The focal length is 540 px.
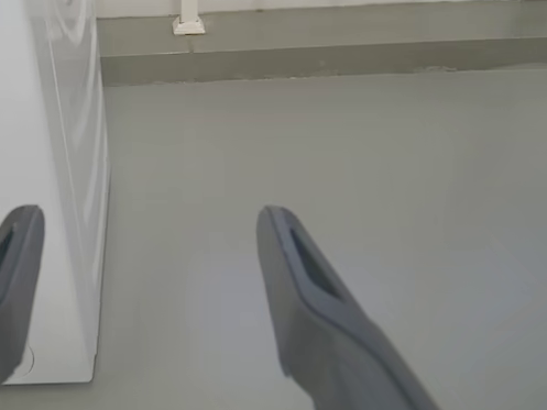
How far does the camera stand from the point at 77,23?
0.52 m

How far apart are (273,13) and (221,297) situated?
79.6cm

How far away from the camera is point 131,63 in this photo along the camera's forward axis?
1061 millimetres

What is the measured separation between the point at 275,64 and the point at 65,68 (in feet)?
2.47

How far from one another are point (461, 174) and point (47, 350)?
0.70 m

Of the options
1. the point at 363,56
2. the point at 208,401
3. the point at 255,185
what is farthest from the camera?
the point at 363,56

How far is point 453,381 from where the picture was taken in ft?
2.16

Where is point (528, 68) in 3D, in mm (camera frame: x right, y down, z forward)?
(529, -292, 1265)

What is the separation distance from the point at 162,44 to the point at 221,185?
403 mm

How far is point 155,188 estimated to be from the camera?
85.5 centimetres

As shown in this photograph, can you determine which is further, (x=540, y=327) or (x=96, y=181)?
(x=540, y=327)

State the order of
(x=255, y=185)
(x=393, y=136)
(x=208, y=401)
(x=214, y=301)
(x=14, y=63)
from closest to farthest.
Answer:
(x=14, y=63) → (x=208, y=401) → (x=214, y=301) → (x=255, y=185) → (x=393, y=136)

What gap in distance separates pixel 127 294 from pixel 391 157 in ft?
1.67

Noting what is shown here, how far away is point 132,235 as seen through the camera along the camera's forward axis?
0.77m

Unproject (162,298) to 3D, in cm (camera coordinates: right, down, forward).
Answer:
(-13.9, 12.0, 69.3)

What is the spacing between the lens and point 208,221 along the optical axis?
812mm

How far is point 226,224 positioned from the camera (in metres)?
0.81

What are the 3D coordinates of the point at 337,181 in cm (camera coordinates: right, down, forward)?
(9.8, -3.8, 91.1)

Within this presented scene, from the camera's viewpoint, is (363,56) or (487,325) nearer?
(487,325)

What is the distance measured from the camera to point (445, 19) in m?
1.29

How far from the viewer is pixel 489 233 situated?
852mm

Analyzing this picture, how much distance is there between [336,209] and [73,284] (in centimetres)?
47.4

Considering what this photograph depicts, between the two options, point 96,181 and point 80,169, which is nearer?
point 80,169
